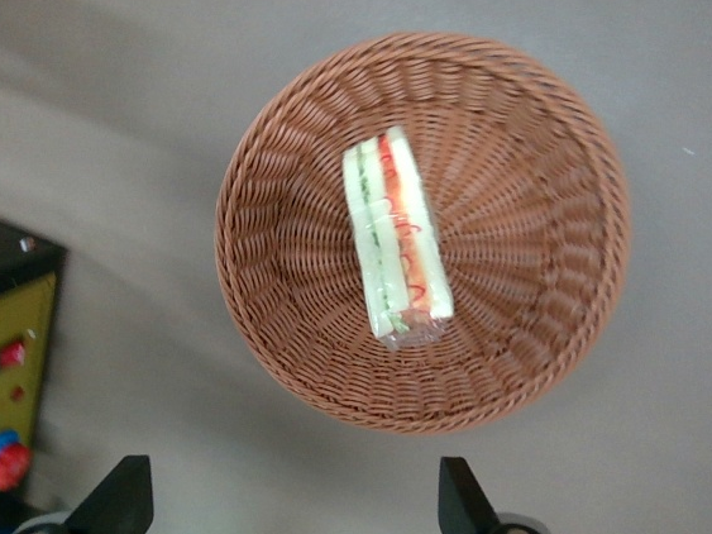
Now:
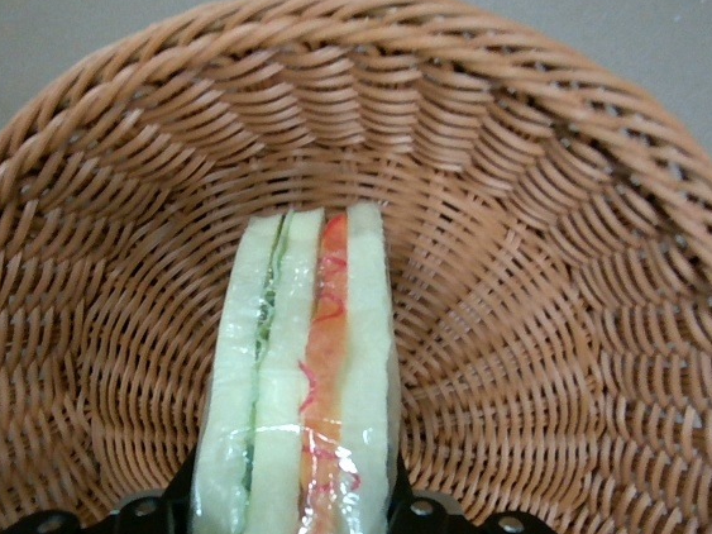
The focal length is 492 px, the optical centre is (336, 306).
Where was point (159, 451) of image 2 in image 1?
[329, 287]
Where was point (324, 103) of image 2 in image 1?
[358, 87]
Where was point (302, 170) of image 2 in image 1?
[356, 121]
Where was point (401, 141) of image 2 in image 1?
[398, 90]
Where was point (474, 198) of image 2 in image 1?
[442, 104]
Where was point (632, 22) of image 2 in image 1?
out of view
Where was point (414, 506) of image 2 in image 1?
on the gripper
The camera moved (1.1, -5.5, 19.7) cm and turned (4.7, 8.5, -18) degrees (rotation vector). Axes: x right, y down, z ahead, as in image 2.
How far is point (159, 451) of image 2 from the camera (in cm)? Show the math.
Match in image 1: (329, 287)
Lens distortion: small
With the camera's turn undone = (329, 287) rotated by (-4.7, -8.5, 18) degrees = (256, 314)
Disparity in y = 314 - 451 = -137 px
Pixels from centre = 314 - 306 = 8 px
Depth = (focal length · move down - pixels from centre · move ahead) / disparity = (492 · (-5.5) - 8 · 19.7) / (-137) = (-2706 - 157.6) / (-137) = -2863.6 / (-137) = 20.9 cm
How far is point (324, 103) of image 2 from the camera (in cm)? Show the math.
Match in image 1: (358, 87)
Lens distortion: small
With the camera's turn undone = (358, 87) rotated by (-4.7, -8.5, 18) degrees = (345, 140)
Disparity in y = 140 - 103 = 37 px
Pixels from centre = 140 - 306 = -166 px
Depth = (focal length · move down - pixels from centre · move ahead) / disparity = (492 · (-5.5) - (-166) · 19.7) / 37 = (-2706 - (-3270.2)) / 37 = 564.2 / 37 = 15.2 cm
